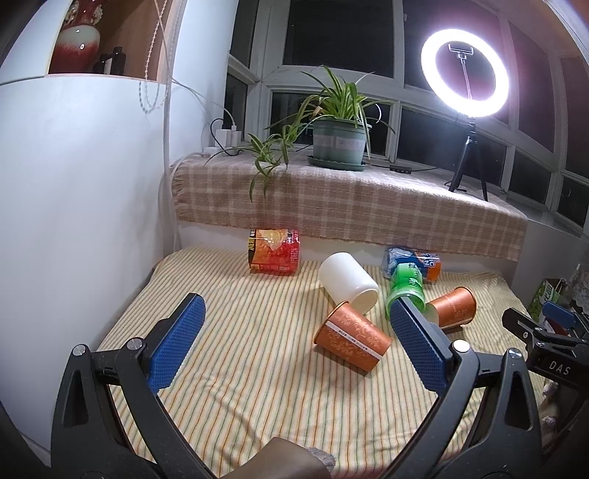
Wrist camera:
- Guess how far the white cup near (x=348, y=282) is from the lens. I need it in centimetres. No need to be exact. Answer in a sentence.
- The white cup near (x=348, y=282) has a depth from the camera of 33 centimetres.
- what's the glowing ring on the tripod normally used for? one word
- Lighting
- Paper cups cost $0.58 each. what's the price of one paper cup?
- One paper cup costs $0.58.
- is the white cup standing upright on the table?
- No, the white cup is lying on its side.
- Give the depth of the spot near (x=274, y=251) relative to the camera. I need it in centimetres. No need to be exact. Answer in a sentence.
- The distance from the camera to the spot near (x=274, y=251) is 41 centimetres.
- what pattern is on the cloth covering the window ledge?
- It has a checked, plaid-like pattern.
- What's the distance to the spot at (x=452, y=294) from the camera position, in centimetres? No need to be exact. Tell me briefly.
- The depth of the spot at (x=452, y=294) is 30 centimetres.
- Give the depth of the spot at (x=436, y=301) relative to the camera. I need it in centimetres. No need to be exact. Answer in a sentence.
- The picture puts the spot at (x=436, y=301) at a depth of 30 centimetres.
